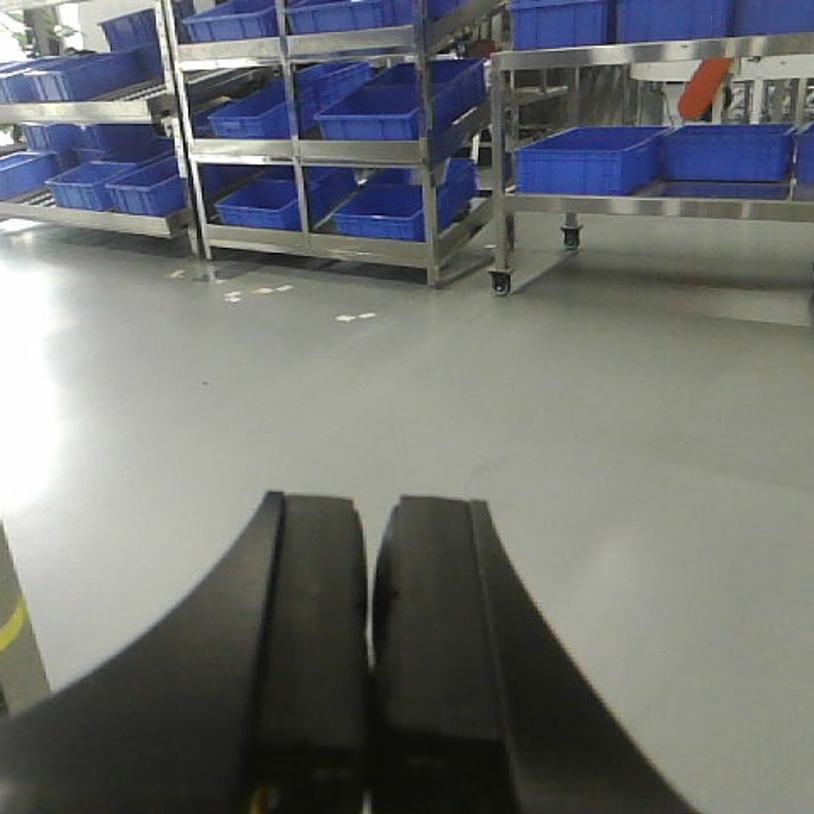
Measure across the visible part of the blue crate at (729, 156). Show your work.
Actual size ≈ 17.9 cm
Edges: (729, 126), (729, 180)
Size in pixels = 180 − 126 = 54 px
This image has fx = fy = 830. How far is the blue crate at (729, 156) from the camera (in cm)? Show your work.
Distance = focal length × actual size / size in pixels = 830 × 17.9 / 54 = 275.1 cm
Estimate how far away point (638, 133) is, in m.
3.133
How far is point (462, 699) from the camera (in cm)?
7.5
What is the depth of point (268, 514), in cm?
10.8
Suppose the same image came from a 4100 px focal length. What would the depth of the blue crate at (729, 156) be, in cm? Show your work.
Distance = focal length × actual size / size in pixels = 4100 × 17.9 / 54 = 1359.1 cm
